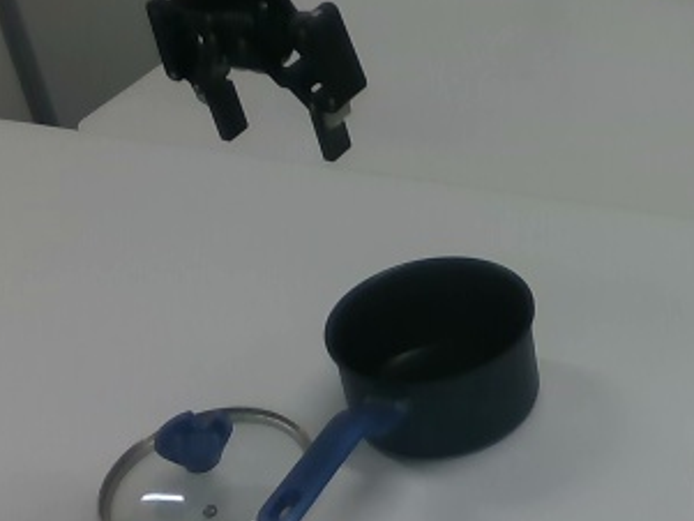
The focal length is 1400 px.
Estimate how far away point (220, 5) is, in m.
0.825
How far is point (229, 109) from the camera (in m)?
0.936
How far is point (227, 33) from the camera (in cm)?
86.9
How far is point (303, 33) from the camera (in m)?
0.827
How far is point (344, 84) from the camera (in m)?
0.855
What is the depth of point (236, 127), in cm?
94.5
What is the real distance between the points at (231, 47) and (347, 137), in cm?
9.0
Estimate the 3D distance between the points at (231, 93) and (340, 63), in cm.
11.3
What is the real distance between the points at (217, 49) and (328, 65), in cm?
8.4
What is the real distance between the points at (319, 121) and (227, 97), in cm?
9.4
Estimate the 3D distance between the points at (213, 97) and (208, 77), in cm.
2.5
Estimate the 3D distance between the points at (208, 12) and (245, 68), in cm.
6.0
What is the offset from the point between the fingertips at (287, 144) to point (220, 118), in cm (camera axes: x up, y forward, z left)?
1.7, 0.7, 4.5
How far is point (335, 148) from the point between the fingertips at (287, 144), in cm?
5.2
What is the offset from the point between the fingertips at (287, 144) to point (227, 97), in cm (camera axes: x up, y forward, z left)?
3.1, 0.8, 4.1
